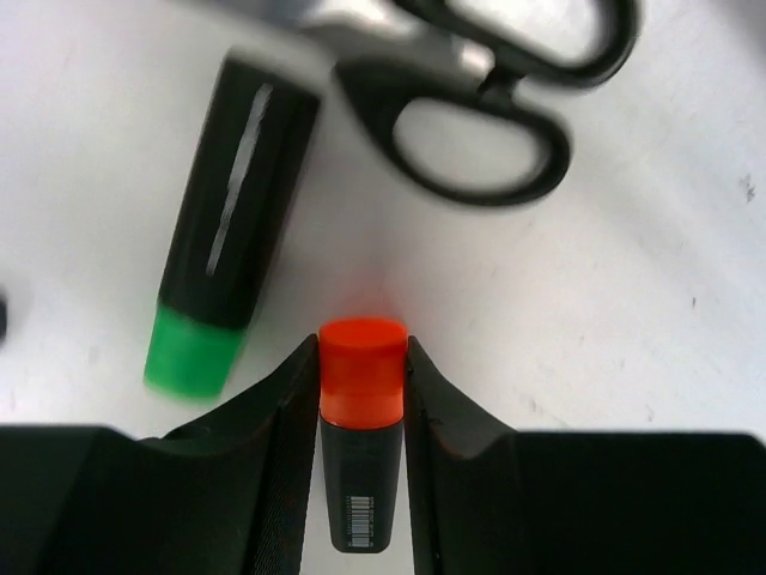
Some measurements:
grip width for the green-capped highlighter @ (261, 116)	26mm
